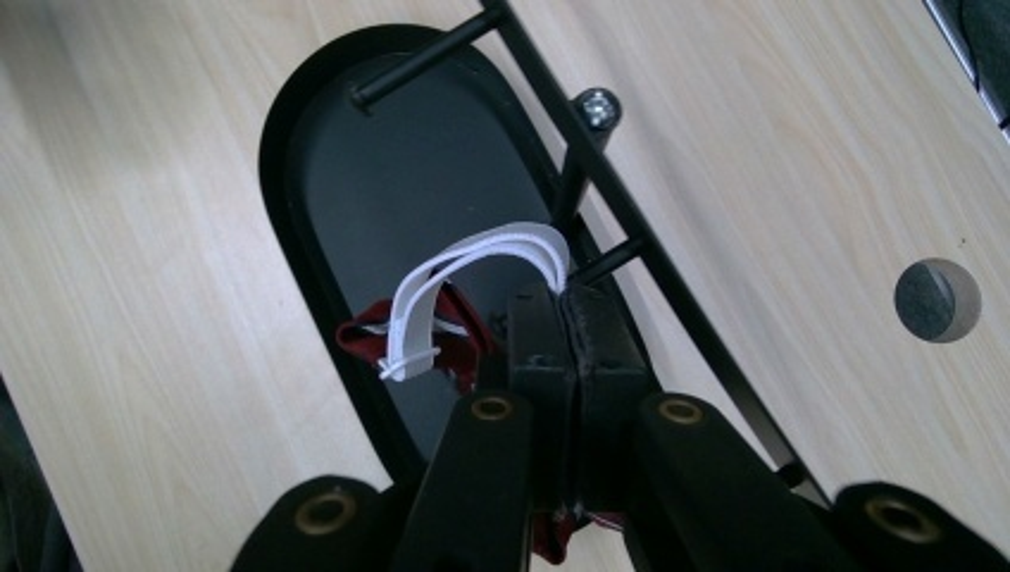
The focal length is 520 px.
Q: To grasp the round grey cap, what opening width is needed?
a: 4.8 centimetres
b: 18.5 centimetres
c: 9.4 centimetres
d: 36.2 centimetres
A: a
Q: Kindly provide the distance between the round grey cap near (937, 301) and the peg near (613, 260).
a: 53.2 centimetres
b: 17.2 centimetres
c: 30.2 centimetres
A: c
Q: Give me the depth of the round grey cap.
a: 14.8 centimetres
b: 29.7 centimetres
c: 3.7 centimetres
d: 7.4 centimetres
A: b
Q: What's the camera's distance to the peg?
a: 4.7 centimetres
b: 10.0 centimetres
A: b
